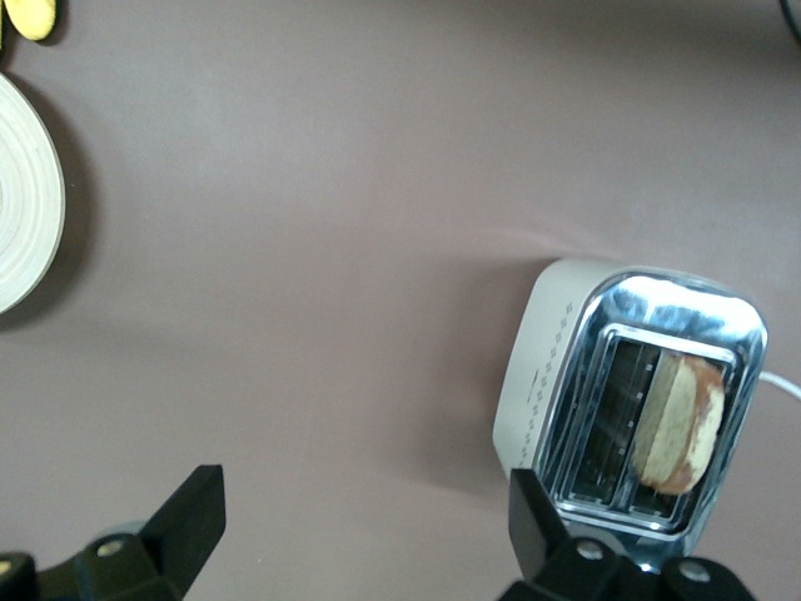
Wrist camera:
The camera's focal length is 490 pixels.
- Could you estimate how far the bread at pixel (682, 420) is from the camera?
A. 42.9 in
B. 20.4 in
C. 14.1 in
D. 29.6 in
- C
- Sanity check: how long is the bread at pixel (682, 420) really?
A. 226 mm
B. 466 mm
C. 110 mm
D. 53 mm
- C
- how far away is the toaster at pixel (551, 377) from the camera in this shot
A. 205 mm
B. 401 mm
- B
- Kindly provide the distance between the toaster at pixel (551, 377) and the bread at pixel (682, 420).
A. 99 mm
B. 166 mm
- A
